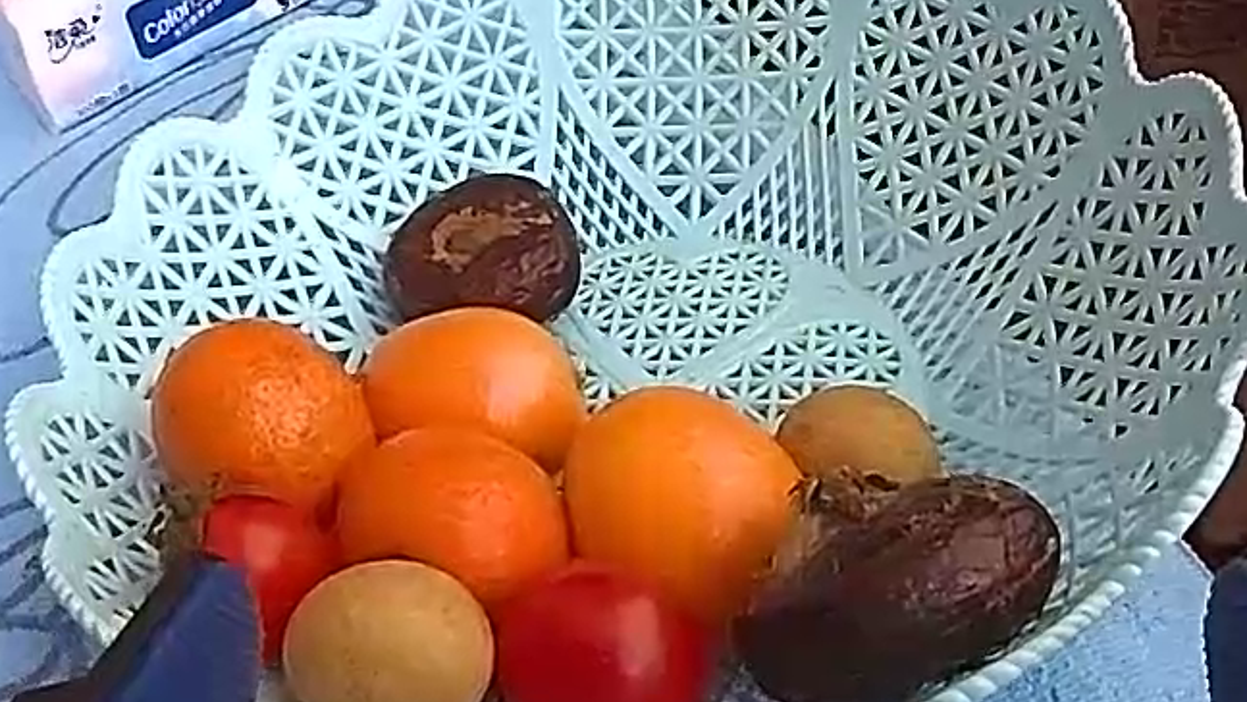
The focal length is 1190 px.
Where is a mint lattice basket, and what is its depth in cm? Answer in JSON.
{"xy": [910, 172], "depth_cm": 25.8}
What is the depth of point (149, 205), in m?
0.23
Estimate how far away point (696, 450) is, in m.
0.17
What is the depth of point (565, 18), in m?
0.28
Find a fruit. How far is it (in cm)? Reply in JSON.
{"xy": [386, 650], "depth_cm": 13.8}
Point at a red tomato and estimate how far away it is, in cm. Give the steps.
Pixel: (600, 658)
Opposite edges: (497, 663), (713, 656)
Size in pixels = sqrt((713 - 497)^2 + (663 - 656)^2) = 216 px
Actual size: about 2.8 cm
Depth = focal length * actual size / size in pixels = 1190 * 2.8 / 216 = 15.4 cm
